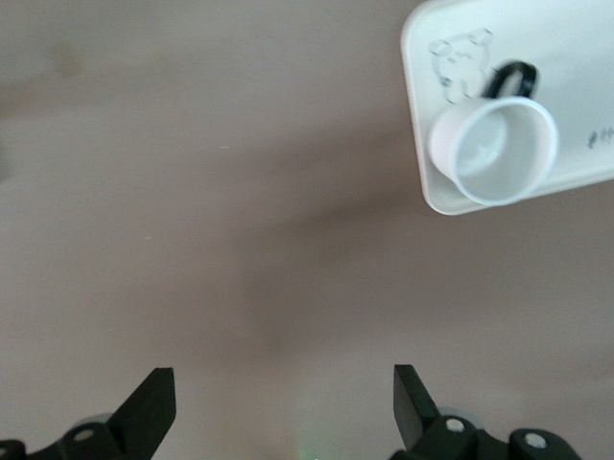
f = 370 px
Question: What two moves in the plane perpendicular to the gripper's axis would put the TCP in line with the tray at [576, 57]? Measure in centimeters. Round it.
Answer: Right by 28 centimeters, up by 22 centimeters.

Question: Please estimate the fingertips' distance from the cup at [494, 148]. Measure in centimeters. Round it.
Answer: 36 centimeters.

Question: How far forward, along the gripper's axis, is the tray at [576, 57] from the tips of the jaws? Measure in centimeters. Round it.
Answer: 23 centimeters.

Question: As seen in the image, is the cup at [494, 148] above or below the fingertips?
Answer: Above.

